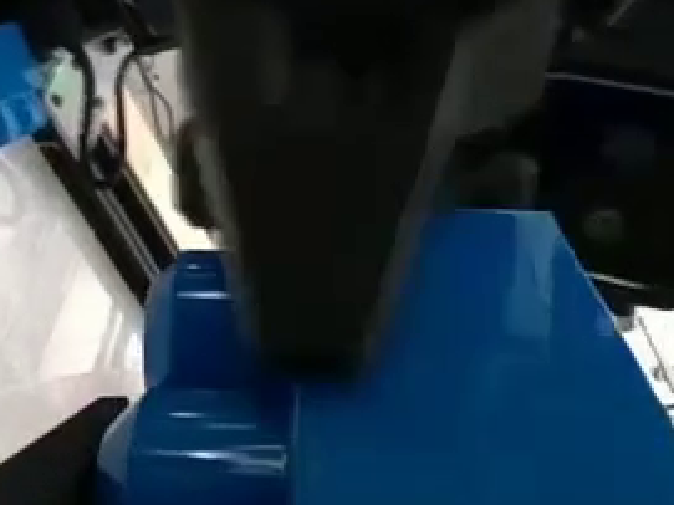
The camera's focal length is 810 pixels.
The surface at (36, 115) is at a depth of 0.425 m.
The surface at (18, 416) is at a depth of 0.380 m.
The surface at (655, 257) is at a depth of 0.187 m.
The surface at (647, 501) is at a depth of 0.072 m.
